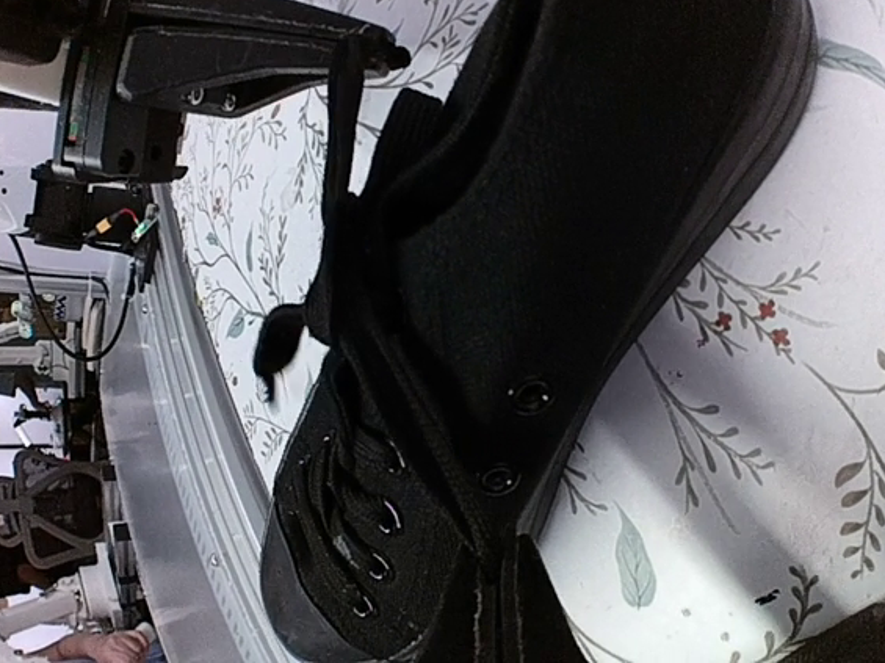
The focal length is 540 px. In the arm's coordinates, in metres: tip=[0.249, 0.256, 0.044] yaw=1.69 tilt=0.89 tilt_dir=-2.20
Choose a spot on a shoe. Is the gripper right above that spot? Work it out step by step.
Shoe: at (530, 215)
Going straight down, the gripper lands at: (606, 507)
Offset right in the image ≈ 0.021 m, after correcting for the viewing angle (in raw pixels, the point is left of the landing spot)
Offset up in the image ≈ 0.059 m
Image right, in the arm's axes = (cos(yaw), sin(yaw)) = (cos(1.69), sin(1.69)) = (-0.119, 0.993)
Image up, in the arm's axes = (-sin(yaw), cos(yaw)) = (-0.993, -0.119)
Move = offset right * image right + offset up * image up = 0.021 * (-0.119, 0.993) + 0.059 * (-0.993, -0.119) = (-0.061, 0.014) m
Target = tip + move = (0.249, 0.256) + (-0.061, 0.014) = (0.188, 0.270) m
Distance to move = sqrt((-0.061)^2 + 0.014^2) = 0.063 m
Lined up (within 0.02 m)? 0.063 >= 0.02, so no
